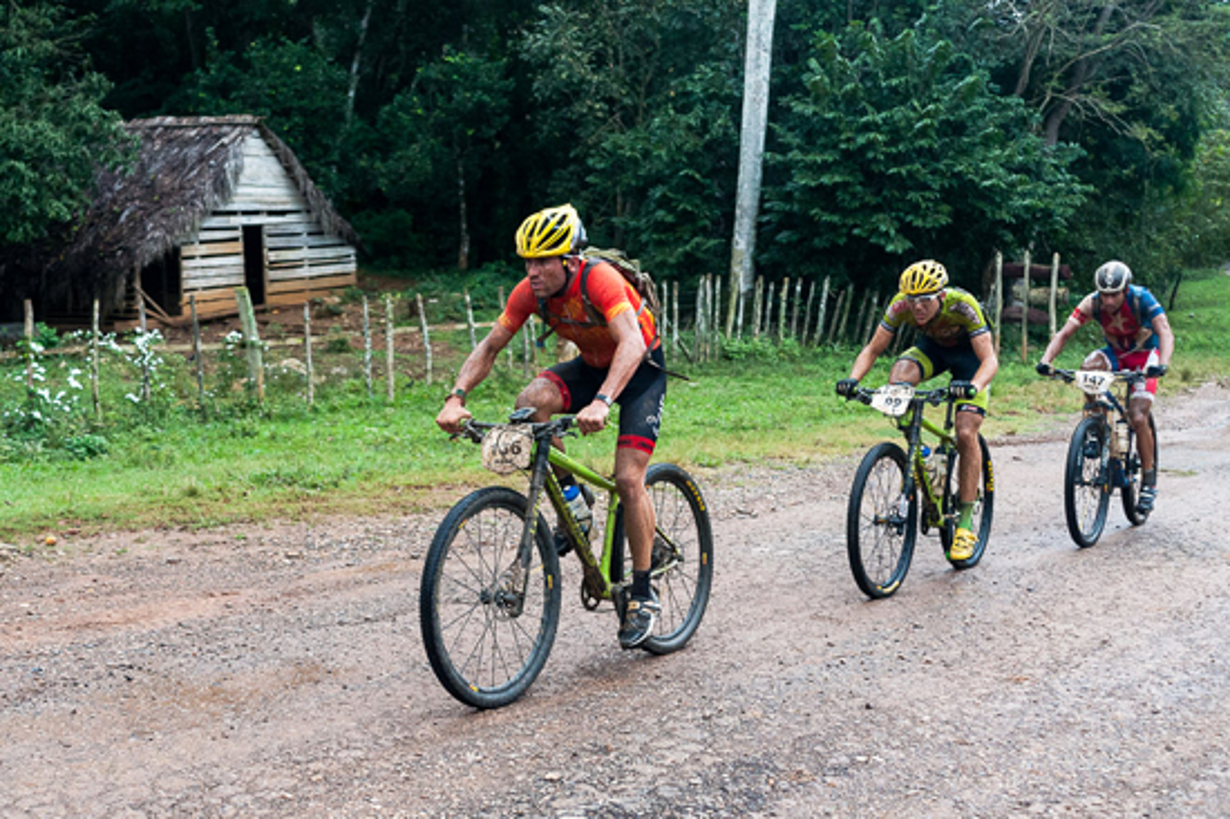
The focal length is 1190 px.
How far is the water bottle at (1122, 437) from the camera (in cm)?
847.7
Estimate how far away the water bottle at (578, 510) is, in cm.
527.0
